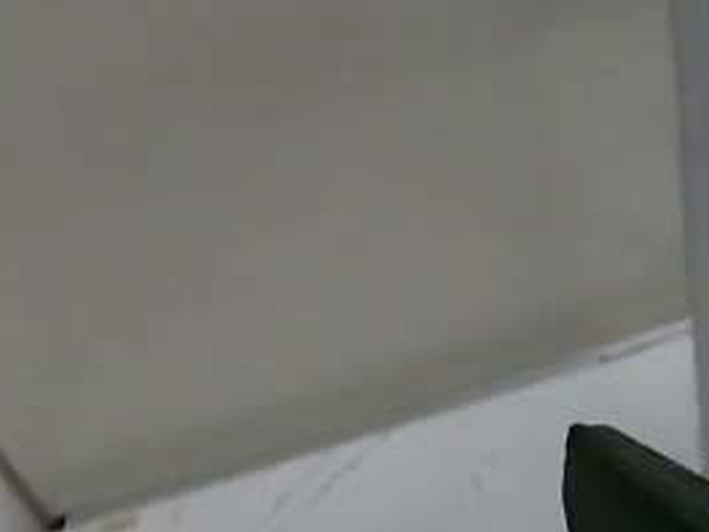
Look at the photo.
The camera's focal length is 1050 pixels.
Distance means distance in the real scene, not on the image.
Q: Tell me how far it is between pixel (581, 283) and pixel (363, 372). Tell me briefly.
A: Around 15.0 centimetres.
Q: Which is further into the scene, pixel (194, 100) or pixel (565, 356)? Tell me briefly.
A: Pixel (565, 356) is further away.
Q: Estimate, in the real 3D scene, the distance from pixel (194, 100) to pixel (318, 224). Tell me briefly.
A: Best guess: 10.7 centimetres.
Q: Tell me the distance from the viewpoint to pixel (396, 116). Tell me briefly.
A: Looks like 58.3 centimetres.
